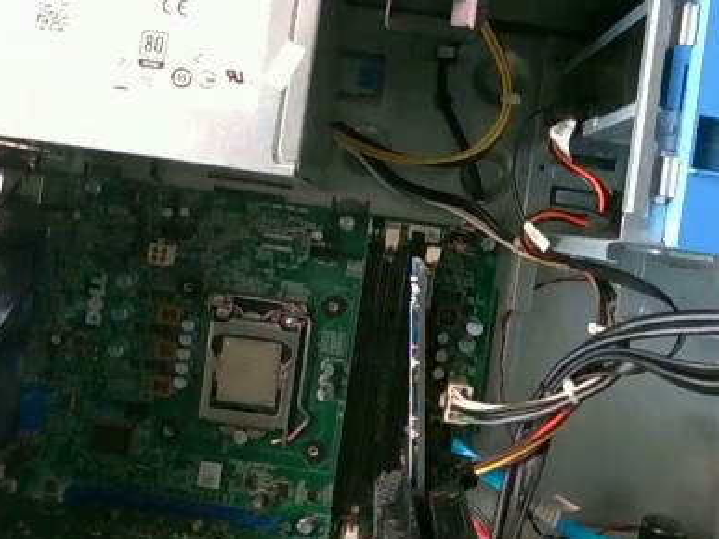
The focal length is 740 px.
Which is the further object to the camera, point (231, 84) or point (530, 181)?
point (530, 181)

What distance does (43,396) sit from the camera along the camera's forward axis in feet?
1.256

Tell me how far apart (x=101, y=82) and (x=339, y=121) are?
14.6 cm

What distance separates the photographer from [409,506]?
13.5cm

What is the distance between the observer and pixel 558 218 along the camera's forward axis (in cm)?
32.6

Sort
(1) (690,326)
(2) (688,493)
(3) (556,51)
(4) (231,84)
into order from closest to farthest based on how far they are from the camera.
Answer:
(4) (231,84) < (1) (690,326) < (3) (556,51) < (2) (688,493)

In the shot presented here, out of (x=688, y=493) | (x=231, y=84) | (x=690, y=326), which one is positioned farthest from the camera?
(x=688, y=493)

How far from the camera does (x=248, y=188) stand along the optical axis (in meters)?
0.381

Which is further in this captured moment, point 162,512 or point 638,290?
point 162,512

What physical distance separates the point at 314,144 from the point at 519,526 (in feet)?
0.624

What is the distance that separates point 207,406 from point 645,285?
0.716ft

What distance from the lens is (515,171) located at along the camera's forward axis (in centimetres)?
38.3

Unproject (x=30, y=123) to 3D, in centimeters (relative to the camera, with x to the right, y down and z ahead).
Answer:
(-10.6, -4.7, 23.5)

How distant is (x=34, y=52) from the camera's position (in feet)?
0.766

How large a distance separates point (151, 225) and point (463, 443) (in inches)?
7.48

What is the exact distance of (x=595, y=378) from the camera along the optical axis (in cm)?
32.3

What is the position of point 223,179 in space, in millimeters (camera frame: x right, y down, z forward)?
(-70, -47, 383)

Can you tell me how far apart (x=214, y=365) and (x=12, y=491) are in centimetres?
12.1

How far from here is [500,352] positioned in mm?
380

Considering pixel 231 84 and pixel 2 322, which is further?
pixel 2 322

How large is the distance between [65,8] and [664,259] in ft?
0.843

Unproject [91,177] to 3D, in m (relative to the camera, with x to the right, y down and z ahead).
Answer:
(-0.137, -0.048, 0.378)

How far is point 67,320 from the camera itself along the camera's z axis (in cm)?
38.2
